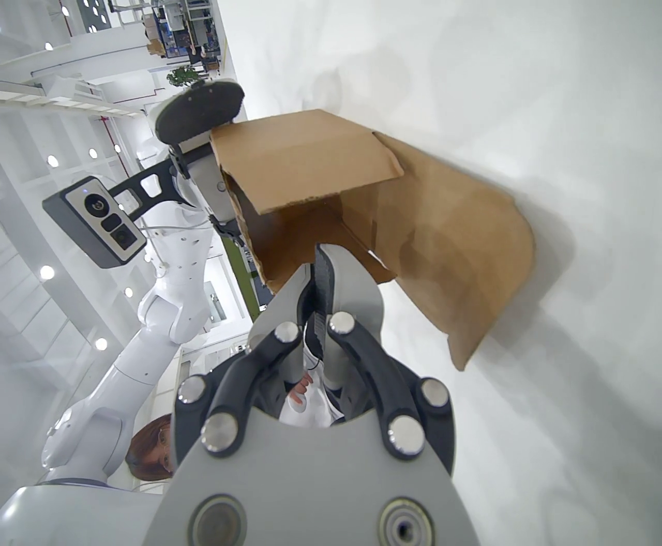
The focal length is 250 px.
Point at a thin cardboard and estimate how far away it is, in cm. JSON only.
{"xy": [311, 177], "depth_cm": 11.0}
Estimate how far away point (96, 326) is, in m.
4.235
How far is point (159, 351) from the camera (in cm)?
46.9
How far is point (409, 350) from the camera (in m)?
0.175
